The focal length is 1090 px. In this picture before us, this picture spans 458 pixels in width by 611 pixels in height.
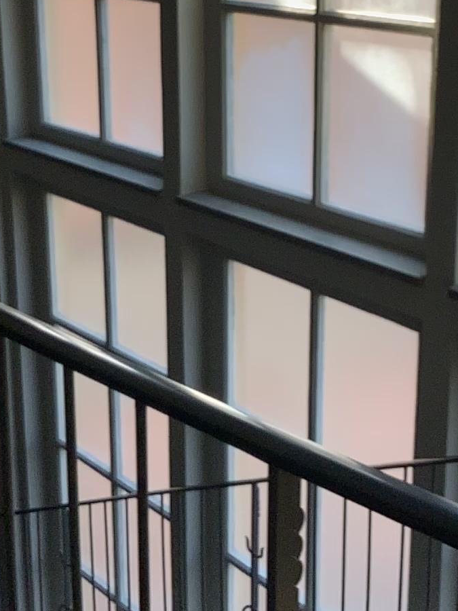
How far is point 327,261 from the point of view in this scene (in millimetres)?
4652

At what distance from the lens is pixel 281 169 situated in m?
4.95

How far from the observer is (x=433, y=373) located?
427 cm

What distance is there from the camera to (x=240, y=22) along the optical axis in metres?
4.89

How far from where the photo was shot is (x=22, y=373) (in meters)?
1.45

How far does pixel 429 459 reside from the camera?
4480mm

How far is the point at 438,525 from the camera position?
1.04m

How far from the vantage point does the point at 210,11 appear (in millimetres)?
4846

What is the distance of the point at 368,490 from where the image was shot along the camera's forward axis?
1.09 metres
